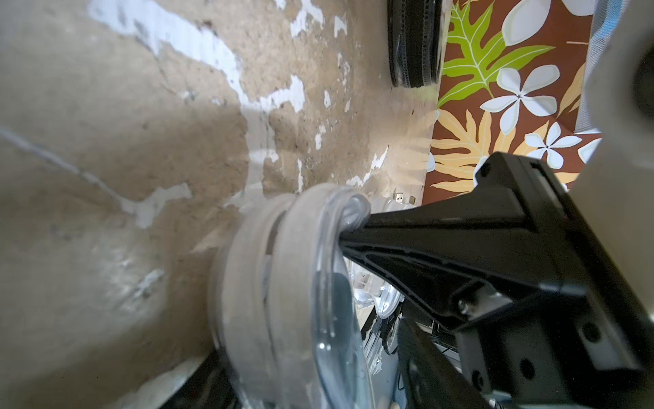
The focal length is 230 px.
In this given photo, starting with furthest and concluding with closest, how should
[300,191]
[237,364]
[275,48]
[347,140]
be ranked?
1. [347,140]
2. [300,191]
3. [275,48]
4. [237,364]

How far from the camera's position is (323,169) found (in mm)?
133

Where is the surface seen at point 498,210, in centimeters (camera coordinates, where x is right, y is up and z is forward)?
(7.4, -0.3, 9.8)

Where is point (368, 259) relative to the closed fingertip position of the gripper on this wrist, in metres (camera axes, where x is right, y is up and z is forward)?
(0.021, 0.024, 0.017)

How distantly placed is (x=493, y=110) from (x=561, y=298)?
646 millimetres

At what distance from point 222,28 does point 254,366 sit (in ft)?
0.30

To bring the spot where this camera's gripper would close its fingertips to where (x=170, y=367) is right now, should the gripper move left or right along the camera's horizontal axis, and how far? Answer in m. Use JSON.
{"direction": "left", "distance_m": 0.048}

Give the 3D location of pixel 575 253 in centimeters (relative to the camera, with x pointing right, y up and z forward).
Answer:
(9.8, -1.9, 8.9)

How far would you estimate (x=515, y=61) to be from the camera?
54.0cm

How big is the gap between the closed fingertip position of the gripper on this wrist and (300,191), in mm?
61

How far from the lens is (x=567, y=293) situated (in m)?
0.08

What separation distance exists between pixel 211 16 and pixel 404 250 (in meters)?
0.10

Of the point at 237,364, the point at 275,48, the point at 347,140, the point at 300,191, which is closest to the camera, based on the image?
the point at 237,364

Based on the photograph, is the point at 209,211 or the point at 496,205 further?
the point at 496,205

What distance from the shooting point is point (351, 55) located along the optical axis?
139 mm

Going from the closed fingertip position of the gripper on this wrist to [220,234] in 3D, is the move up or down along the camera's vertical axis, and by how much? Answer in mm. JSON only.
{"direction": "up", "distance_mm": 40}

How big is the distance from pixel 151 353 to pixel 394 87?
251mm

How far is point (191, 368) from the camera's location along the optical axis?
0.255 feet

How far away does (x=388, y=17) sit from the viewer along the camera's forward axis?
0.18 metres

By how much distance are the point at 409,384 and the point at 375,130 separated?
0.17 m

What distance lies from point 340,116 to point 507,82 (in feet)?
2.09

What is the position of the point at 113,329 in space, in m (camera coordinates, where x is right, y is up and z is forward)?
(-0.052, -0.029, 0.056)

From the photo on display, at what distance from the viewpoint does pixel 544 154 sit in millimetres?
537

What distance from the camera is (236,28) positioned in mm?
72

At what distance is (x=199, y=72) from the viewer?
0.210ft

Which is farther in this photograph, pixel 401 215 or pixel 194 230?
pixel 401 215

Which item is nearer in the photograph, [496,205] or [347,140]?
[496,205]
